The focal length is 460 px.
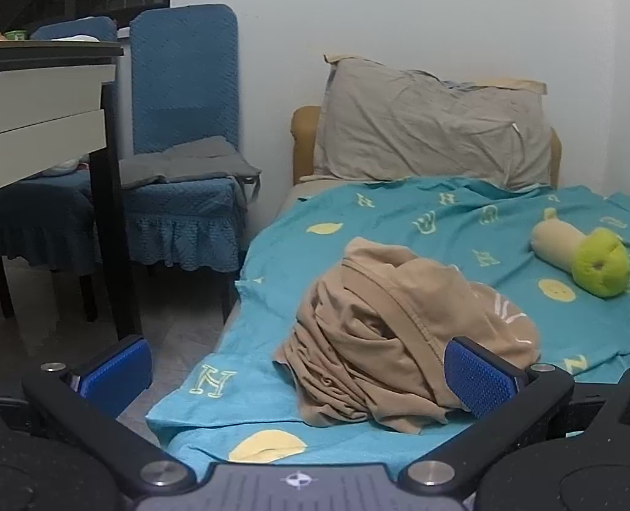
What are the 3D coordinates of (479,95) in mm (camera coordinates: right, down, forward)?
(498, -475, 1244)

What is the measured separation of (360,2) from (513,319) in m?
1.22

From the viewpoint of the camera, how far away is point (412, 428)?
15.41 inches

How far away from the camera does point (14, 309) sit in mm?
1348

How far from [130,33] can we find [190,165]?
1.969 ft

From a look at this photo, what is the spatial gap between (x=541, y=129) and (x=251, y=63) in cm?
97.2

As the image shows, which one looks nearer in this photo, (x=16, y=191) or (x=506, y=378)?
(x=506, y=378)

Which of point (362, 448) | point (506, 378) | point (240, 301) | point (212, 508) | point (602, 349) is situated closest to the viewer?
point (212, 508)

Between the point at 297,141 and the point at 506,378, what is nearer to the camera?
the point at 506,378

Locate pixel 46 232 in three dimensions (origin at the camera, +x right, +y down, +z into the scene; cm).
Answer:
(-80.8, -6.0, 119.6)

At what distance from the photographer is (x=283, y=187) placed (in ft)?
5.14

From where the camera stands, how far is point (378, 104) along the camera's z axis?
121.4 centimetres

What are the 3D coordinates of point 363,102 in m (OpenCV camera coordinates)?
(0.140, -0.429, 1.226)

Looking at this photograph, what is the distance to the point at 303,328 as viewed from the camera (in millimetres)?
467

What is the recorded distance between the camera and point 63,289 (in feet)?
4.93

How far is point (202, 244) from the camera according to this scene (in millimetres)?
1226

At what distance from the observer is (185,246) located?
1.22 meters

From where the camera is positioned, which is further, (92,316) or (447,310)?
(92,316)

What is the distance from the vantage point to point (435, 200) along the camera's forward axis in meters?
1.06

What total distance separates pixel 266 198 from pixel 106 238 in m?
0.74

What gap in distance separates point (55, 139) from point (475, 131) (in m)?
1.07

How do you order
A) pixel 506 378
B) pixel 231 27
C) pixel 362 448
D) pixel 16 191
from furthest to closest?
pixel 231 27, pixel 16 191, pixel 362 448, pixel 506 378

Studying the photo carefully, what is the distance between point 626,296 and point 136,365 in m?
0.81
